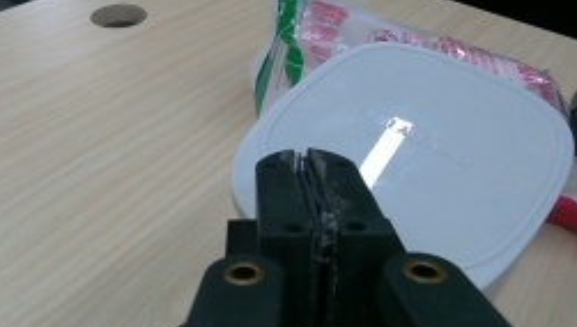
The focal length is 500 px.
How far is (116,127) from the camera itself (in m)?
0.32

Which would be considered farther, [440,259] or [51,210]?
[51,210]

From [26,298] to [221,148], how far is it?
13.7cm

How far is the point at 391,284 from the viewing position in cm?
7.1

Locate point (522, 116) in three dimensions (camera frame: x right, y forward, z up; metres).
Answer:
(0.068, 0.148, 0.014)

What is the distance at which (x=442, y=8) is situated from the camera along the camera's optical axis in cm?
49.9

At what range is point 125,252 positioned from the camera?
9.63 inches

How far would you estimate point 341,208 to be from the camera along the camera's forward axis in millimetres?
88

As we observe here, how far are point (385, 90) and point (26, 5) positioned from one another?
407mm

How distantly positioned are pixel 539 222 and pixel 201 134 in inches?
9.17

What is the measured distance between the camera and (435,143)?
0.470 ft

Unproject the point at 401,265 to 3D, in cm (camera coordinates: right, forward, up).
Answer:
(1.7, 7.5, -1.5)

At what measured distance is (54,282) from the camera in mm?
228

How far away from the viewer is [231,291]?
68mm

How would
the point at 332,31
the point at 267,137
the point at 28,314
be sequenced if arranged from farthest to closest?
the point at 332,31, the point at 28,314, the point at 267,137

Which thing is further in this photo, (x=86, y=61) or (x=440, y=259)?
(x=86, y=61)

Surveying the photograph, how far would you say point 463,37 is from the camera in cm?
45.1

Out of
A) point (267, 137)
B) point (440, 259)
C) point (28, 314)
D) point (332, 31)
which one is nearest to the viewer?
point (440, 259)

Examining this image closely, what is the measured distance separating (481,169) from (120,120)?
0.25 meters

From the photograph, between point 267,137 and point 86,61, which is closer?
point 267,137

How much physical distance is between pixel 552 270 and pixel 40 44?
0.39 meters

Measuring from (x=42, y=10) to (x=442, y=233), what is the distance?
1.444ft

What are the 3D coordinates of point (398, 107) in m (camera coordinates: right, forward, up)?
(0.034, 0.156, 0.017)
